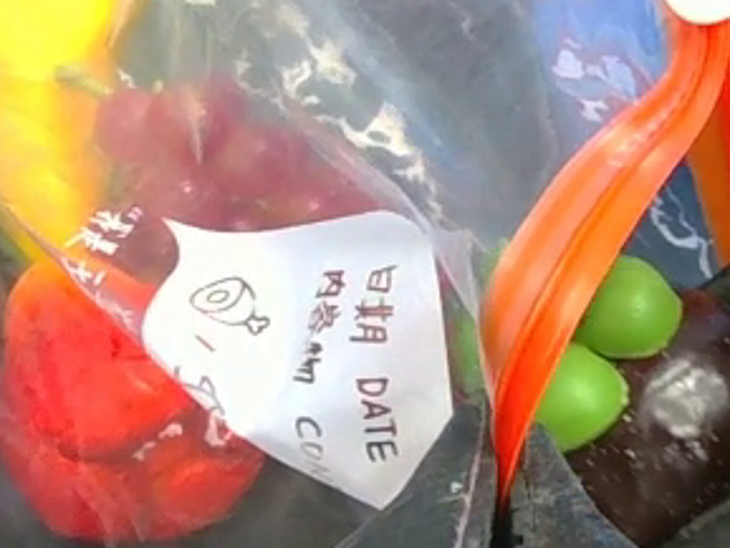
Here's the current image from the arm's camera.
Q: Say the depth of the surface at 521,428. Report lengths in centimetres. Format: JSON
A: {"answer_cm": 12.1}
Q: distance from camera to the surface at 433,506 (centimetres)? Format: JSON
A: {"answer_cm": 10.6}
Q: Report the depth value at the surface at 615,180. Report lengths in centimetres. Format: JSON
A: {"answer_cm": 12.8}
Q: Depth reading at the surface at 622,511 (centimetres)? Format: JSON
A: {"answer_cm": 17.5}
Q: Of the surface at 435,468 and the surface at 261,417, which lies nearer to the camera? Format: JSON
A: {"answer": "surface at 435,468"}
Q: Where along the depth axis is the surface at 688,306, counting from the camera (centimetres)? Format: JSON
A: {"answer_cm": 19.0}
